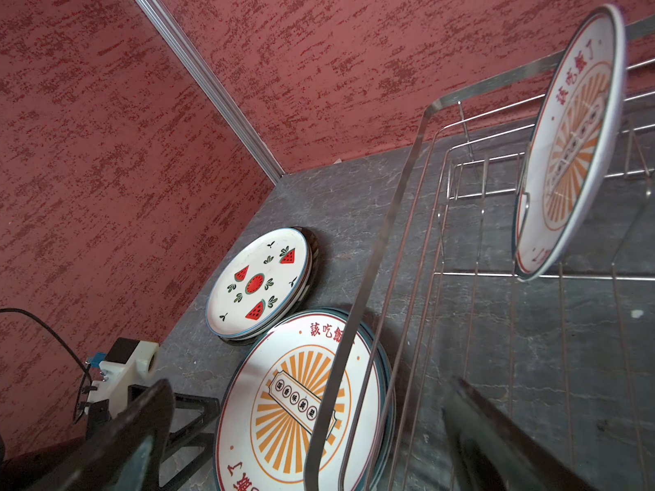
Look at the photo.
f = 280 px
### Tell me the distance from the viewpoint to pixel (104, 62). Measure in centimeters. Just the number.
51.5

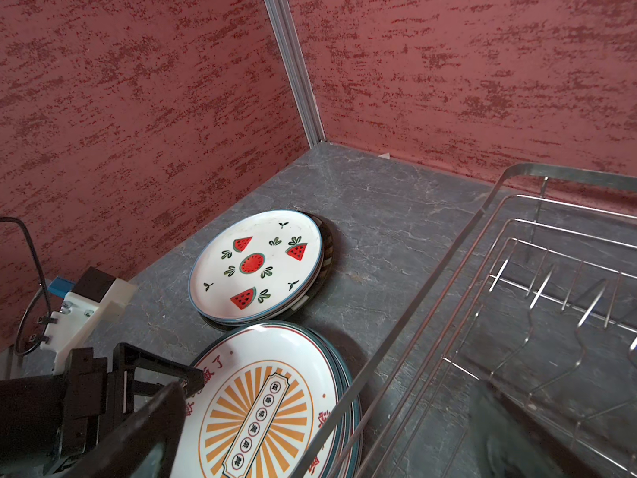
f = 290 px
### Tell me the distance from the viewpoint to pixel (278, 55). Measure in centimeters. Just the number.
65.7

